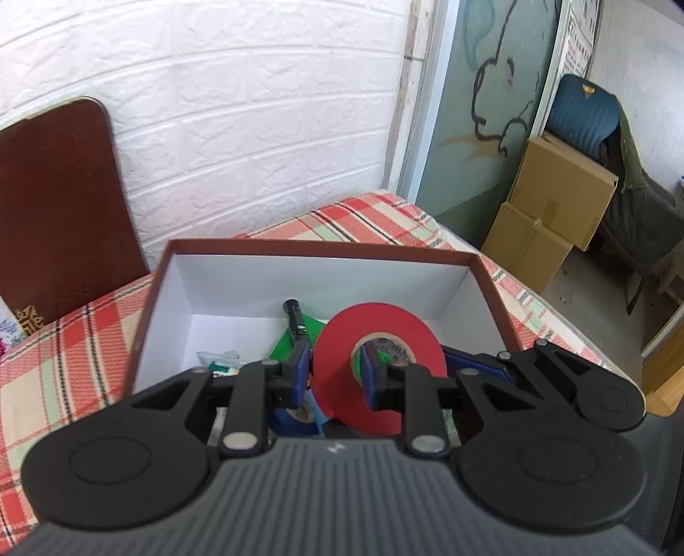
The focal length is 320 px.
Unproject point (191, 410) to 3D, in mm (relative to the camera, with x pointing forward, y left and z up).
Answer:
(70, 36, -34)

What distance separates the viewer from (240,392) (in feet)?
0.262

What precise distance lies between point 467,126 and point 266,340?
714 millimetres

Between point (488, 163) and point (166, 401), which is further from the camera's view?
point (488, 163)

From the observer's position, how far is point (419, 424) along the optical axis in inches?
2.57

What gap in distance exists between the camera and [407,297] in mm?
313

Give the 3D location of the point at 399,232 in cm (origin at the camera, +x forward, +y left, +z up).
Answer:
(45.2, -9.7, 5.9)

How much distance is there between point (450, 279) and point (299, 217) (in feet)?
0.809

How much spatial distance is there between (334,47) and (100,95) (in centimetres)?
31.5

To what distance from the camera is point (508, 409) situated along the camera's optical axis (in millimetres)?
75

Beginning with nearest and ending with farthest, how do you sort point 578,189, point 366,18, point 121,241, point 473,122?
point 121,241
point 366,18
point 473,122
point 578,189

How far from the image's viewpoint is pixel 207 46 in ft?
0.877

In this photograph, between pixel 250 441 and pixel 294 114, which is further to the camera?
pixel 294 114

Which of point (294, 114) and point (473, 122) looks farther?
point (473, 122)

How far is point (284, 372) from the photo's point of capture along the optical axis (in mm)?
103

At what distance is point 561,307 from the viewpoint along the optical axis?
1.097m

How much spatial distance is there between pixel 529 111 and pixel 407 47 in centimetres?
85.6

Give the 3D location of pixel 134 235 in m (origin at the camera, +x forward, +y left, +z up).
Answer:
(0.321, 0.234, 0.045)

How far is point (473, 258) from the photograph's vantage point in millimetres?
283

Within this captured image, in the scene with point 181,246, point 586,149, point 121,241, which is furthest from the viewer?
point 586,149

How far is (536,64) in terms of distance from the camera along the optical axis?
0.777 meters

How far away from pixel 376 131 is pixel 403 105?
0.241 feet

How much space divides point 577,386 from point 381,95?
52.2 cm
